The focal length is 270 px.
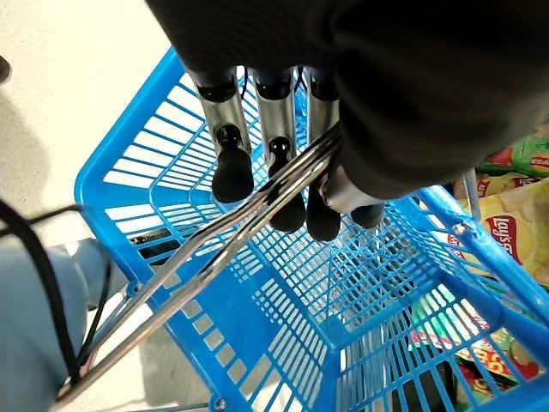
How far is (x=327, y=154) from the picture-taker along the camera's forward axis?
100mm

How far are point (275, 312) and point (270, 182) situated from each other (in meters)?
0.321

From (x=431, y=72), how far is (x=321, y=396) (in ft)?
1.200

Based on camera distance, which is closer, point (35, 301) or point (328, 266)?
point (35, 301)

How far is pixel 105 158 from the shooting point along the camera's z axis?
9.58 inches

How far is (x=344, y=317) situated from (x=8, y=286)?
400 millimetres

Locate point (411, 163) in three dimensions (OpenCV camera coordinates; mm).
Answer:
(32, -14, 67)

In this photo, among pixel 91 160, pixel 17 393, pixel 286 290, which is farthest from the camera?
pixel 286 290

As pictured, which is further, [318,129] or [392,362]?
[392,362]

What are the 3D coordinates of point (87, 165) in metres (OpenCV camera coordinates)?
(-0.174, -0.051, 0.243)

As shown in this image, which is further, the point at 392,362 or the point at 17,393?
the point at 392,362

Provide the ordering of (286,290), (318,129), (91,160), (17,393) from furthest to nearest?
(286,290) → (91,160) → (17,393) → (318,129)

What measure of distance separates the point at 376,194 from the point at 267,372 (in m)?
0.268

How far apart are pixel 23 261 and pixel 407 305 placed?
43.6cm

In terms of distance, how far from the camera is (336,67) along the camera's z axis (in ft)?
0.205

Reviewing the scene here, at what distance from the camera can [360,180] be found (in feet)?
0.271

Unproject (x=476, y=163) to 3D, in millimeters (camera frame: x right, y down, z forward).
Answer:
(47, -14, 64)

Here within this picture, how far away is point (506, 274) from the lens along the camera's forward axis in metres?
0.171

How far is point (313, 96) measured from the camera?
0.108 m

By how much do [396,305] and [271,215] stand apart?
1.193ft

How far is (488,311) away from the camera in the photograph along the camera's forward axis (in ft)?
0.884

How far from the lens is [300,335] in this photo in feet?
1.295

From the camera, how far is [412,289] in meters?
0.395
